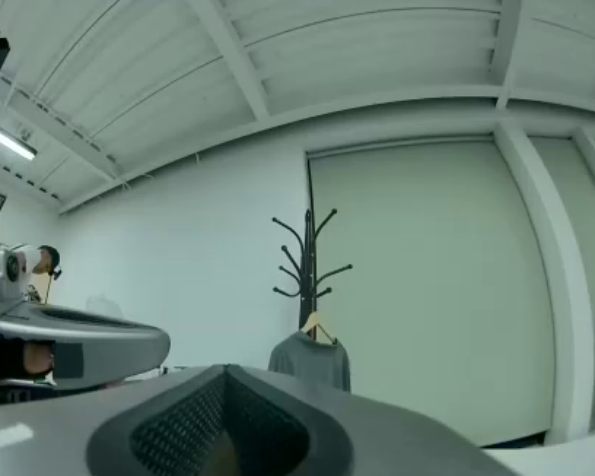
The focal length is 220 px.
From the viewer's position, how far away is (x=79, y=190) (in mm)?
2274

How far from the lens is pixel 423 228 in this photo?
141.6 cm

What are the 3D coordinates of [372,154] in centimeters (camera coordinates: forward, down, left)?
(172.3, -64.7, -59.8)

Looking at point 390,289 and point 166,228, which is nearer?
point 390,289

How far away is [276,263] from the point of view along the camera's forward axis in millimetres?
1350

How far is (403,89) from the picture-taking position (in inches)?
57.11

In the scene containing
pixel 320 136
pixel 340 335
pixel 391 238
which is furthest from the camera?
pixel 320 136

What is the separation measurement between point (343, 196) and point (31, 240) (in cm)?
438.8

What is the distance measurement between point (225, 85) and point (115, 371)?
1.969 metres

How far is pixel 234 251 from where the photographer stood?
1.453 m

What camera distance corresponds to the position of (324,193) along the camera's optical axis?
1672 millimetres

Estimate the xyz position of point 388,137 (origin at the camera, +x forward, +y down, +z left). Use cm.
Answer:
(170.4, -77.5, -73.5)

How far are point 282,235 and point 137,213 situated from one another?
1.625 meters

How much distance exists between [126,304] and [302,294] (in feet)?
5.366

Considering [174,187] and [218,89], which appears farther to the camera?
[174,187]

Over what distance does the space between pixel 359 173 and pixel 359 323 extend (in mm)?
1058

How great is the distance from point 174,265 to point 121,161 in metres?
1.633

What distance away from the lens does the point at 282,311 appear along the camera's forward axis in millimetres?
1227

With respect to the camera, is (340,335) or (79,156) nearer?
(340,335)

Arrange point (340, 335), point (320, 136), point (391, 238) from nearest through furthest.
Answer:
1. point (340, 335)
2. point (391, 238)
3. point (320, 136)

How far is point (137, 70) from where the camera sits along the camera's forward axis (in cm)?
120.1

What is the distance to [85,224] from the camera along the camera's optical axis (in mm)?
2178

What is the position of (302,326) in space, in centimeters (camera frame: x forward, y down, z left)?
(88.2, 36.1, -3.1)
